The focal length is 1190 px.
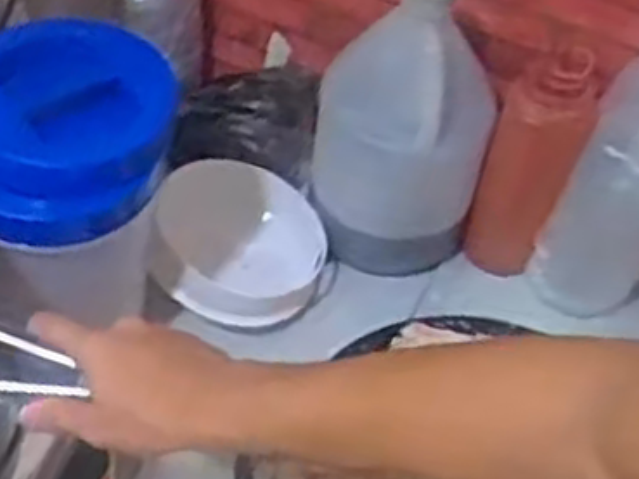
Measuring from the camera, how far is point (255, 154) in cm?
110.0

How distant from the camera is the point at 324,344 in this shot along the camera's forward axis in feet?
3.33

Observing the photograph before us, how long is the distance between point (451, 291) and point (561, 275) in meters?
0.10

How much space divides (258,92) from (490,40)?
23.4cm

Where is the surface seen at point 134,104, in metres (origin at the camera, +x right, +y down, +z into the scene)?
(-0.135, -0.099, 0.859)

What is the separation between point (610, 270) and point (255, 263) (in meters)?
0.30

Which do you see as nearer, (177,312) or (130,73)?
(130,73)

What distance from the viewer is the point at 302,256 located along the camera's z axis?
1.05m

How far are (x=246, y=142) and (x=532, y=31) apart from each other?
0.933 ft

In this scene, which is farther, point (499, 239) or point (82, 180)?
point (499, 239)

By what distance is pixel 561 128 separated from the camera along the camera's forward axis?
923 millimetres

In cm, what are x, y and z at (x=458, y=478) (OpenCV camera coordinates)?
(6.3, 11.0, 55.6)

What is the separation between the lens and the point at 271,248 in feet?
3.51

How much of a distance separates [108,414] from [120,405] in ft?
0.04

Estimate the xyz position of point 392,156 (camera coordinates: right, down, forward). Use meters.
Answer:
(0.058, -0.066, 0.951)

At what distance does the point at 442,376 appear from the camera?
1.890ft

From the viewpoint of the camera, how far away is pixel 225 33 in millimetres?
1150

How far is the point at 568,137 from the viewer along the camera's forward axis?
932mm

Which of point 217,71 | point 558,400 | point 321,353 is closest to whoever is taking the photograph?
point 558,400

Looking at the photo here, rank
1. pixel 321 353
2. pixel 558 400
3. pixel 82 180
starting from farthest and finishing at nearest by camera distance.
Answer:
pixel 321 353 > pixel 82 180 > pixel 558 400

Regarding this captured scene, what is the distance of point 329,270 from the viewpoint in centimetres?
104.1

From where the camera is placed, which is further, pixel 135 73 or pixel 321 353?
pixel 321 353

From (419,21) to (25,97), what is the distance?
0.29 meters
